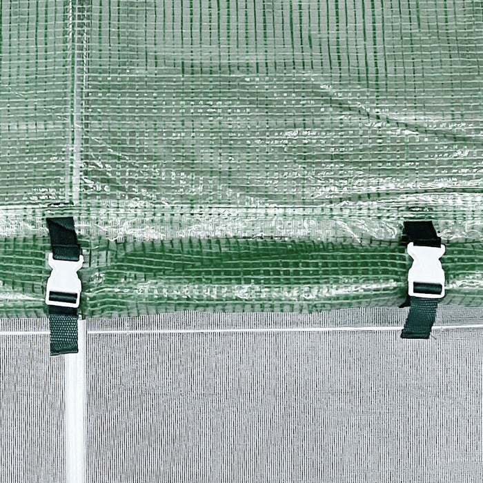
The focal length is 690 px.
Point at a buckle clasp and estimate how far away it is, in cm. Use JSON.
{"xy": [64, 283], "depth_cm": 62.7}
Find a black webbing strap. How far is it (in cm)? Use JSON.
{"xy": [55, 312], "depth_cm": 63.4}
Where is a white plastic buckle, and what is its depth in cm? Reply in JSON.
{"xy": [426, 269], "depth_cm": 63.6}
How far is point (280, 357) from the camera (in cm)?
70.6
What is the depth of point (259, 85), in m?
0.653
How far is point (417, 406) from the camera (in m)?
0.708
